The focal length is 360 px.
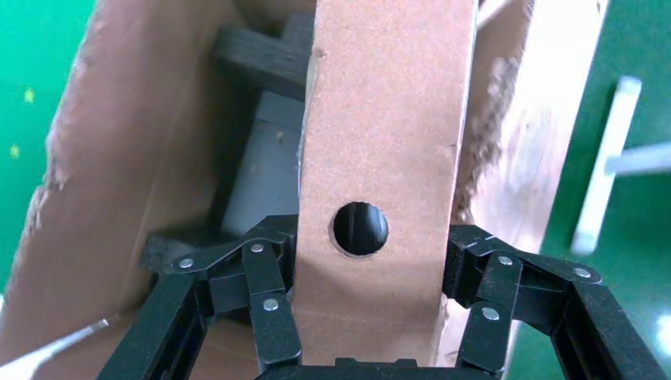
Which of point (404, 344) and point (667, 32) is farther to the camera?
point (667, 32)

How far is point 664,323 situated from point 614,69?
39.7 centimetres

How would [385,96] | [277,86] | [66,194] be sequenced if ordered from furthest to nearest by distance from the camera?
[277,86] → [66,194] → [385,96]

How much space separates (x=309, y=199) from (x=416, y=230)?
37mm

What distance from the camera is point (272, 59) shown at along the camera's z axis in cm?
42.0

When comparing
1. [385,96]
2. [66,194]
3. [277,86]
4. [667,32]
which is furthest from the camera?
[667,32]

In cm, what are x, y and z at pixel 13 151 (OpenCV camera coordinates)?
(-42.6, -5.0, 47.7)

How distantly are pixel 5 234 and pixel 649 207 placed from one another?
92.4 cm

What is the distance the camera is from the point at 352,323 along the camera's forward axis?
4.91 inches

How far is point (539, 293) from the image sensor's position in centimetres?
10.3

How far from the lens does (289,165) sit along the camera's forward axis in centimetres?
47.5

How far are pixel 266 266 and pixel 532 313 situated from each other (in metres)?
0.080

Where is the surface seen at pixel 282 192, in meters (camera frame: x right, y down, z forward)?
(-0.070, 0.003, 0.476)

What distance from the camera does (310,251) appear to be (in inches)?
4.85

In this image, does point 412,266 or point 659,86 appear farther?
point 659,86

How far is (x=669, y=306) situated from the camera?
0.542 metres

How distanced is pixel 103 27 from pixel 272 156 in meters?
0.221

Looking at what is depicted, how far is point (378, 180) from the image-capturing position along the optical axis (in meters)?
0.119

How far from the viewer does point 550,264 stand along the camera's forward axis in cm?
10.7

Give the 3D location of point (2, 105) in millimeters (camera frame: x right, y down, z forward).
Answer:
(-436, -111, 474)

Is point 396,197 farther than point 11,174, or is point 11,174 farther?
point 11,174

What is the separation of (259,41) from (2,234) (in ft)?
1.414

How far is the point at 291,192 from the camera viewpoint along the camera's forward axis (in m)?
0.476
